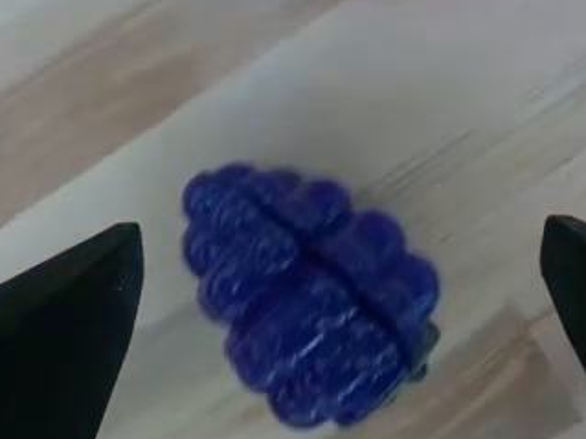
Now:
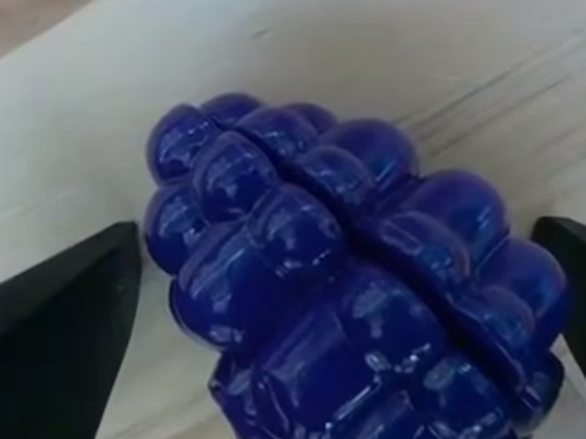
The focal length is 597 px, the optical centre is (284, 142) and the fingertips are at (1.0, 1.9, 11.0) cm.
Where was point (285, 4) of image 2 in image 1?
[314, 95]
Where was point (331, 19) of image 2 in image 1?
[344, 102]
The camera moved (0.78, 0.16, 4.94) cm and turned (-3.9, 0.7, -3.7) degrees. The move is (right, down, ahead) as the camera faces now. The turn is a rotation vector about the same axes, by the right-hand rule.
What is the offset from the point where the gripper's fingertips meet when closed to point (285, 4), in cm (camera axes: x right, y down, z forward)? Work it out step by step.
Match in image 1: (314, 95)
Lens distortion: small
With the camera's turn undone = (314, 95) rotated by (3.9, -0.7, 3.7) degrees = (311, 56)
Disparity in y = 56 - 4 = 52 px
Pixels from centre = 56 - 142 = -86 px
Depth = (focal length * move down - pixels from centre * move ahead) / disparity = (597 * 0.16 - (-86) * 4.94) / 52 = (95.52 - (-424.84)) / 52 = 520.36 / 52 = 10.0 cm
Right of the camera = (x - centre x) * depth / focal length = (285 - 284) * 10.0 / 597 = 0.0 cm
Down from the camera = (y - centre y) * depth / focal length = (4 - 142) * 10.0 / 597 = -2.3 cm
Offset = (right, down, depth) - fingertips = (0.0, -2.3, 10.0) - (1.0, 1.9, 11.0) = (-1.0, -4.2, -1.0) cm
Between the fingers? no
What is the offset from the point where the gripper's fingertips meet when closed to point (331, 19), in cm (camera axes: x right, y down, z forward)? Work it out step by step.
Match in image 1: (344, 102)
Lens distortion: small
With the camera's turn undone = (344, 102) rotated by (3.9, -0.7, 3.7) degrees = (341, 65)
Disparity in y = 65 - 19 = 46 px
Pixels from centre = 65 - 142 = -77 px
Depth = (focal length * move down - pixels from centre * move ahead) / disparity = (597 * 0.16 - (-77) * 4.94) / 46 = (95.52 - (-380.38)) / 46 = 475.9 / 46 = 10.3 cm
Right of the camera = (x - centre x) * depth / focal length = (331 - 284) * 10.3 / 597 = 0.8 cm
Down from the camera = (y - centre y) * depth / focal length = (19 - 142) * 10.3 / 597 = -2.1 cm
Offset = (right, down, depth) - fingertips = (0.8, -2.1, 10.3) - (1.0, 1.9, 11.0) = (-0.2, -4.0, -0.7) cm
Between the fingers? no
